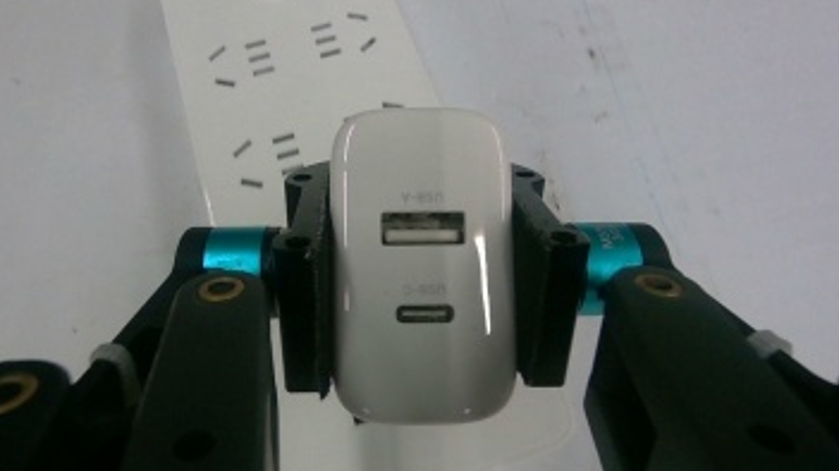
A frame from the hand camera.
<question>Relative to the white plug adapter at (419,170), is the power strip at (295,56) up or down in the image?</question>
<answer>up</answer>
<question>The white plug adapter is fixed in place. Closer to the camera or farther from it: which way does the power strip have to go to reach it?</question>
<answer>closer</answer>
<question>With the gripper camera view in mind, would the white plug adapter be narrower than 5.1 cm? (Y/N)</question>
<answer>Y</answer>
